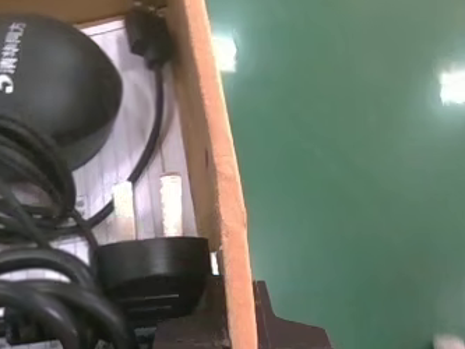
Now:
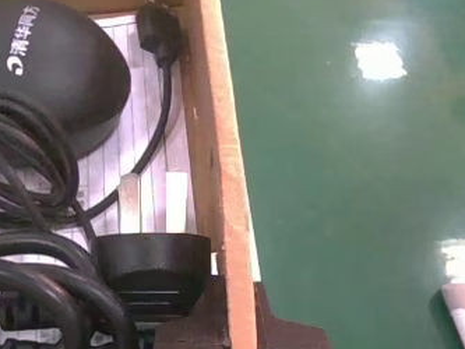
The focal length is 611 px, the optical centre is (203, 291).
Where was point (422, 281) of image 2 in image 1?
[417, 332]
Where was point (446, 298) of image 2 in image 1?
out of view
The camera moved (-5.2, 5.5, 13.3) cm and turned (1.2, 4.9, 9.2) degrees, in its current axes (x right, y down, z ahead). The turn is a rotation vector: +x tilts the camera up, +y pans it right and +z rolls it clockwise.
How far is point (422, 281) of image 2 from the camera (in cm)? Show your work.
In image 1: (417, 332)
Lens distortion: small
Corrected for the turn = (417, 332) rotated by (-1.2, -4.9, -9.2) degrees = (365, 314)
Shift in x = 365 - 422 = -57 px
Pixels from centre = 365 - 203 = 162 px
Depth = (focal length · move right - pixels from centre · move ahead) / shift = (611 · (-5.2) - 162 · 13.3) / (-57) = (-3177.2 - 2154.6) / (-57) = -5331.8 / (-57) = 93.5 cm
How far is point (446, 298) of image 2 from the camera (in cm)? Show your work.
In image 1: out of view, so can't triangulate
Depth ≈ 94.0 cm
